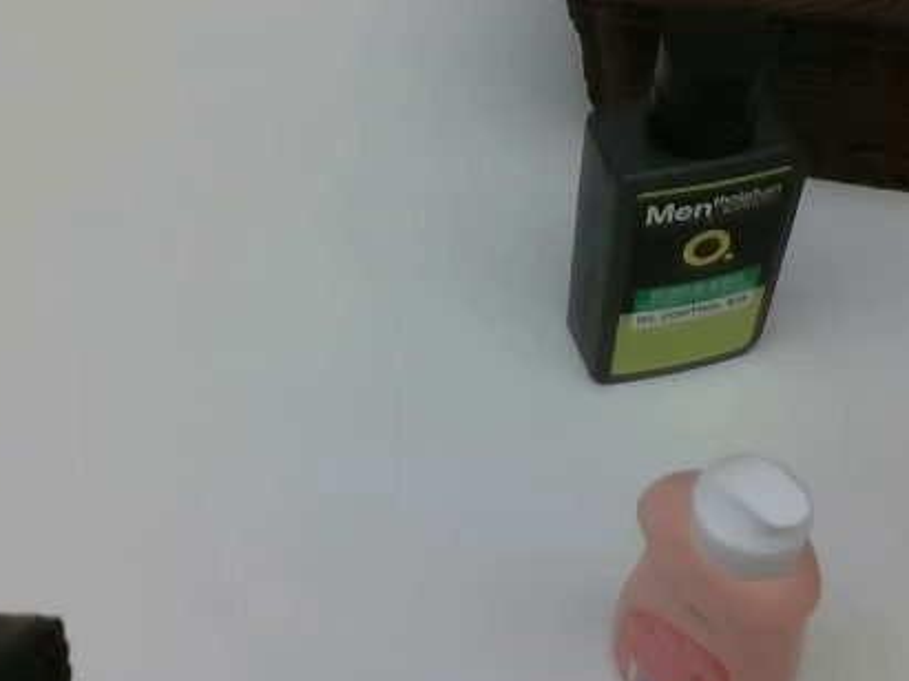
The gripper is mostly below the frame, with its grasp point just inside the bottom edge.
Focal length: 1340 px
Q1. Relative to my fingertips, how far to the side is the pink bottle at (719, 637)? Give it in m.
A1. right 0.068 m

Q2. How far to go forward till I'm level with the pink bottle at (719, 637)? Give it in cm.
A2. 21.6 cm

